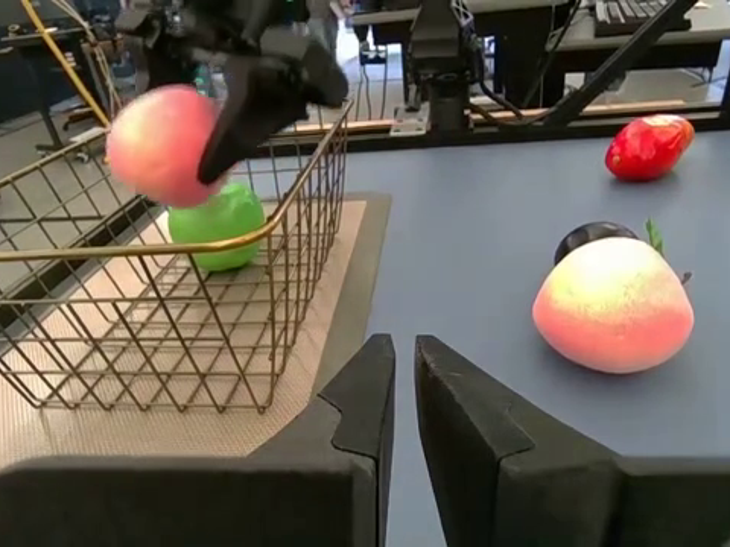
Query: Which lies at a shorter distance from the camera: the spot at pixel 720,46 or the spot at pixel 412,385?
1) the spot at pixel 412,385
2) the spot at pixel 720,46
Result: 1
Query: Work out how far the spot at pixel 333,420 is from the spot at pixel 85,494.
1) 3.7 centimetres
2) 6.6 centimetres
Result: 1
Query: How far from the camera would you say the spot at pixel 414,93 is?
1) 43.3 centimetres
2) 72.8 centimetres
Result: 2
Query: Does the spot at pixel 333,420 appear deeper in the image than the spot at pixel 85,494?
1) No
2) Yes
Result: 2
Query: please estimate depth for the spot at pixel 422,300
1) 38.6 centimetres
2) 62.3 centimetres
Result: 1
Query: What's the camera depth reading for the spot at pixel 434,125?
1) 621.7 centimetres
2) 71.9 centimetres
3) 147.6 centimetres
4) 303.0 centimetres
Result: 2
